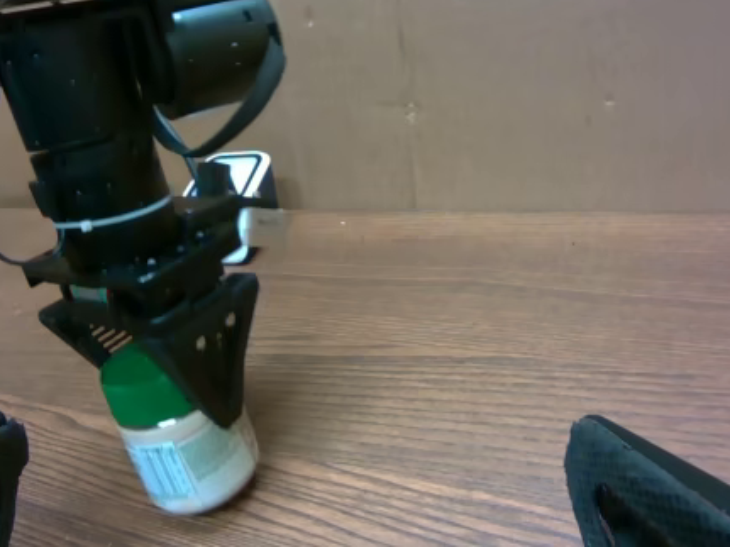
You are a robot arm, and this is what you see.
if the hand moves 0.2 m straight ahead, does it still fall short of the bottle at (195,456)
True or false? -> false
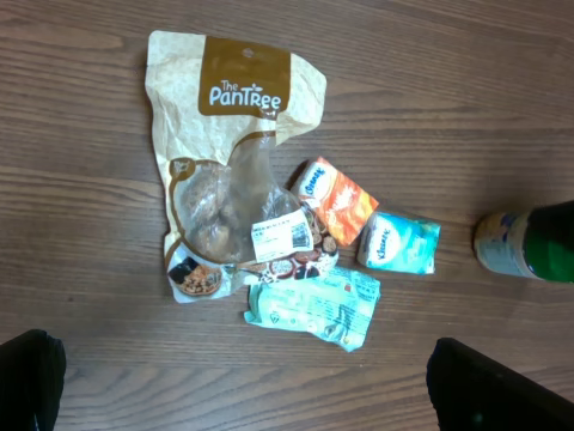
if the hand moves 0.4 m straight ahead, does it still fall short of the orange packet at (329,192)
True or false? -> false
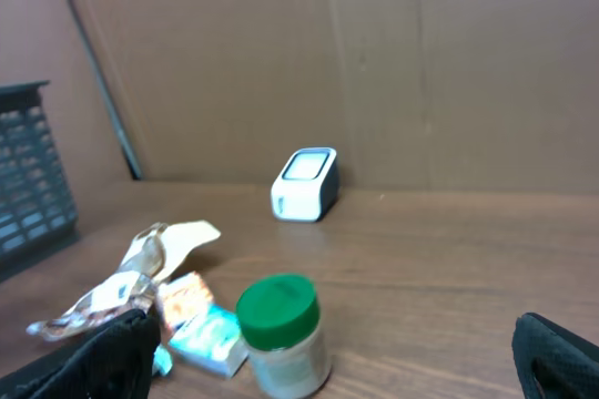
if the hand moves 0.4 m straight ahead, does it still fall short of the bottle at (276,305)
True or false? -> false
